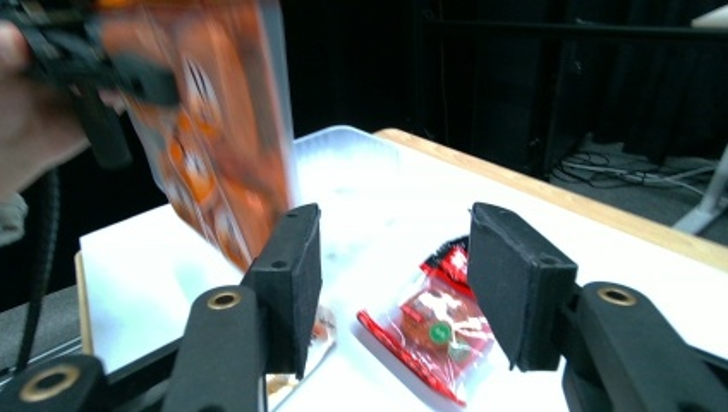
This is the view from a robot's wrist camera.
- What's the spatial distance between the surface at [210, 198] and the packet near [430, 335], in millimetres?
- 201mm
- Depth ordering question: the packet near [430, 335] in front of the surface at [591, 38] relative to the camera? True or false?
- True
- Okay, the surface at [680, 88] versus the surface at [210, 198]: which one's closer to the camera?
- The surface at [210, 198]
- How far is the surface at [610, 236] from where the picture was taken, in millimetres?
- 409mm
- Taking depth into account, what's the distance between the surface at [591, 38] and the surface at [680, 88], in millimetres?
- 965mm
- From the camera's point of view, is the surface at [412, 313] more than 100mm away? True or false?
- True
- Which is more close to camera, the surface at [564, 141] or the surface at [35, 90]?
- The surface at [35, 90]
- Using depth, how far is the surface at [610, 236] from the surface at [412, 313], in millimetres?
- 253mm
